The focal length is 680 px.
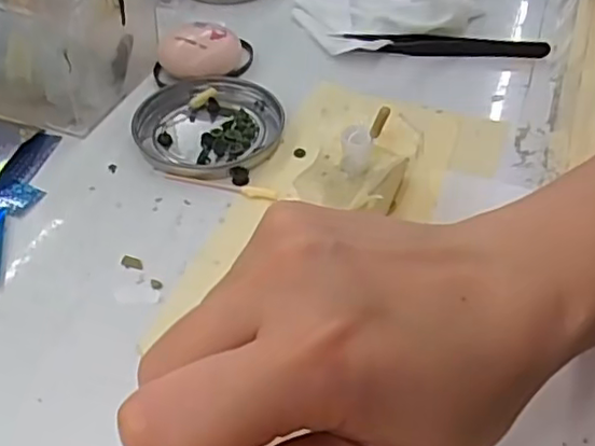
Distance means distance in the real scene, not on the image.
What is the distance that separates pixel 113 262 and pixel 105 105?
11.6cm

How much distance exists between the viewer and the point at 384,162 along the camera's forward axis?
0.300 meters

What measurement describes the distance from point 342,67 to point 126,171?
156 millimetres

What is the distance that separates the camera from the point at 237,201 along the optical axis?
0.327 m

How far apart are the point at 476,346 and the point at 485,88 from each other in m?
0.290

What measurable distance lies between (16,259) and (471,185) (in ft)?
0.708

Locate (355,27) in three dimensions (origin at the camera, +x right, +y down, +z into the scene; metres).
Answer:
(0.037, -0.127, 0.441)

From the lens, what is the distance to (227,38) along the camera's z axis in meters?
0.399

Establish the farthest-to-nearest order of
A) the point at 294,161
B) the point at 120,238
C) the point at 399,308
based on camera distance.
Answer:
the point at 294,161
the point at 120,238
the point at 399,308

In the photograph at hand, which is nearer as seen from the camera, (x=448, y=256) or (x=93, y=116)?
(x=448, y=256)

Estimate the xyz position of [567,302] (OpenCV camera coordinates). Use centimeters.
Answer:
(7.4, 2.2, 19.5)

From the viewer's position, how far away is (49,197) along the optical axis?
0.330 metres

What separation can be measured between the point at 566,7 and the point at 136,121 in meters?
0.304

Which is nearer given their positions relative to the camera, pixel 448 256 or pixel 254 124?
pixel 448 256

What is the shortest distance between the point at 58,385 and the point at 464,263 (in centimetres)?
16.0

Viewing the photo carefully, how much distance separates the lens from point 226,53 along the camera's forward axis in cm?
40.0

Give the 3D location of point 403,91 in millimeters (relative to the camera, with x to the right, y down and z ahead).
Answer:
(66, -83, 429)

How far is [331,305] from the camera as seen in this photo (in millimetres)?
154

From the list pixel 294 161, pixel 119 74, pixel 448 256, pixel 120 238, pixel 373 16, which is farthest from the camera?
pixel 373 16

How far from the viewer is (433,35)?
0.419 m

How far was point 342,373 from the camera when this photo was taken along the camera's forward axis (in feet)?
0.482

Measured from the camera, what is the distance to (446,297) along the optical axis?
0.175 m

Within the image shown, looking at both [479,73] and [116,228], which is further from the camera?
[479,73]
